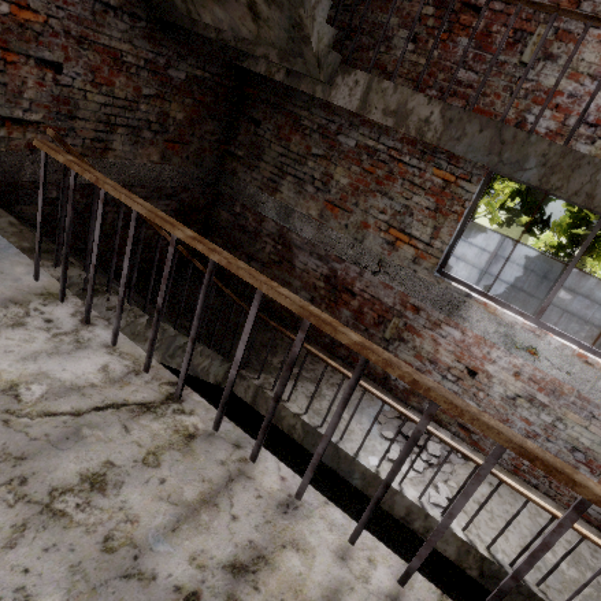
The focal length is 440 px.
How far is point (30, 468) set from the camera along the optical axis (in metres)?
1.62

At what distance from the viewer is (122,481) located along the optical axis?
5.55 ft

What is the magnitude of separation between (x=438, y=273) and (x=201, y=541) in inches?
185

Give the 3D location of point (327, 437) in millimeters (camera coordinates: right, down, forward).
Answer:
(111, 549, 1720)

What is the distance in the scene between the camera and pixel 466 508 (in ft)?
15.0

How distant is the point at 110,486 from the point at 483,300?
4689 millimetres

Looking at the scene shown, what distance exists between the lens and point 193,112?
6.08m

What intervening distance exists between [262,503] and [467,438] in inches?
182

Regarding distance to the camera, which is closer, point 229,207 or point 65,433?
point 65,433

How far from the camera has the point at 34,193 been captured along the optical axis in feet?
16.2

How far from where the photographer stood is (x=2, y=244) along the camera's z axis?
293cm

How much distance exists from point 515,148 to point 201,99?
4.30 metres

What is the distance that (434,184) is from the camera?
5301 mm

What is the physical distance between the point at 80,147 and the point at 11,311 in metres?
3.36

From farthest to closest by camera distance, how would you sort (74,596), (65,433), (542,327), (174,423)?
(542,327), (174,423), (65,433), (74,596)

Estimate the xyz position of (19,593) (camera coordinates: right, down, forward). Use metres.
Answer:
(-0.82, 0.86, 1.27)

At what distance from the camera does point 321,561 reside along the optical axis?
1.65 metres

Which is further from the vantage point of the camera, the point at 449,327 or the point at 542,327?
the point at 449,327

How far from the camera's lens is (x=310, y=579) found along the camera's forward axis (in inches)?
61.9

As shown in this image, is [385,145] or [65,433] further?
[385,145]

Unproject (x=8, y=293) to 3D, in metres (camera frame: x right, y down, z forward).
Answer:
(-1.62, -0.03, 2.50)

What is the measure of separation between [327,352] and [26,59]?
481 centimetres

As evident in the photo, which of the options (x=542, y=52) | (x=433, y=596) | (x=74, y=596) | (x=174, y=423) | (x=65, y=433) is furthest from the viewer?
(x=542, y=52)
